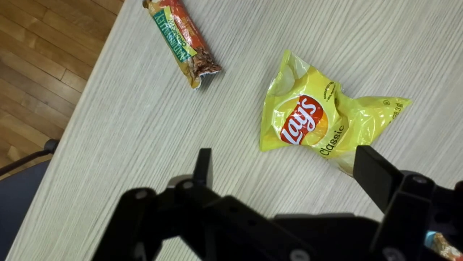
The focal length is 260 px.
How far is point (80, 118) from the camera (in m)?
0.361
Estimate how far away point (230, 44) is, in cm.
34.1
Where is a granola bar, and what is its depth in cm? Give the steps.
Pixel: (181, 40)
Endpoints: (168, 45), (196, 28)
Apparent size = sqrt((196 - 168)^2 + (45 - 28)^2) = 33 px
Actual size: about 4.0 cm
Distance = focal length * actual size / apparent size = 260 * 4.0 / 33 = 31.5 cm
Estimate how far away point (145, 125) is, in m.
0.357
